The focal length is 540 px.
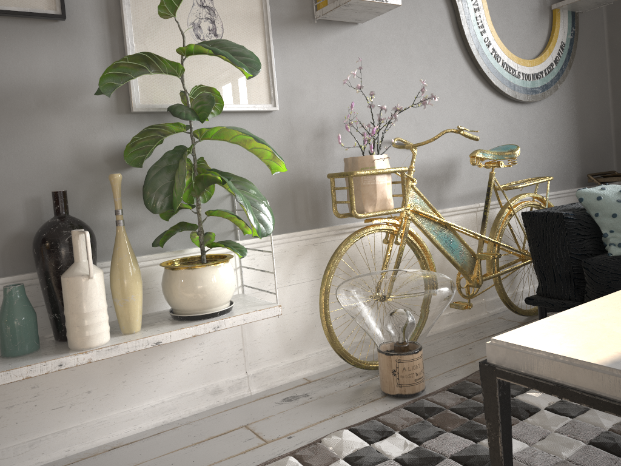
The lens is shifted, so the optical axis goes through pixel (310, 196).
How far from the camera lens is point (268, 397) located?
2.03 meters

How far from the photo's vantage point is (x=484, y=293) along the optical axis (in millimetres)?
2857

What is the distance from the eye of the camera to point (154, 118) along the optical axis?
6.25 ft

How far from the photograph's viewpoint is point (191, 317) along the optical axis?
1.70 m

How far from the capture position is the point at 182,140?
1.96 metres

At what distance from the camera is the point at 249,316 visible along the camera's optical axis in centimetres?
176

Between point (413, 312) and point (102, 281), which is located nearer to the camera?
point (102, 281)

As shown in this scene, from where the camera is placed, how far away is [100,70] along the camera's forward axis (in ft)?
5.94

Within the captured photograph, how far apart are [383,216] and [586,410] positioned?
3.69 ft

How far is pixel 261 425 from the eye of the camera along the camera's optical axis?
1801mm

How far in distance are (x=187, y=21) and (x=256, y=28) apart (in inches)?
11.2

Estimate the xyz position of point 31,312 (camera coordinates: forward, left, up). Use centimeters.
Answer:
(152, 79, -33)

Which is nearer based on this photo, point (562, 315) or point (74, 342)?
point (562, 315)

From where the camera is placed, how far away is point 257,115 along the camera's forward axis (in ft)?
6.99

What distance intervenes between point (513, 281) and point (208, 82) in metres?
2.02

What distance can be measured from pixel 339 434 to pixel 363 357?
735 mm

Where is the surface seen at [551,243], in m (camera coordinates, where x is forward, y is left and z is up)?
(2.23, -1.00, -0.20)

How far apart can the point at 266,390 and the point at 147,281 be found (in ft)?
2.12

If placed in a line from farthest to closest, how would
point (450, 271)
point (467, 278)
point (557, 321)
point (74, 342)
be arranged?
point (450, 271), point (467, 278), point (74, 342), point (557, 321)

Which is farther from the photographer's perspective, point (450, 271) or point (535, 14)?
point (535, 14)

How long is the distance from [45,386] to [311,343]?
101cm

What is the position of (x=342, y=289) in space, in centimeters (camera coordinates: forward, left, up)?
(191, -12, -33)

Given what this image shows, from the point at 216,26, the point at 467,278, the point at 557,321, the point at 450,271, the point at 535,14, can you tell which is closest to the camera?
the point at 557,321
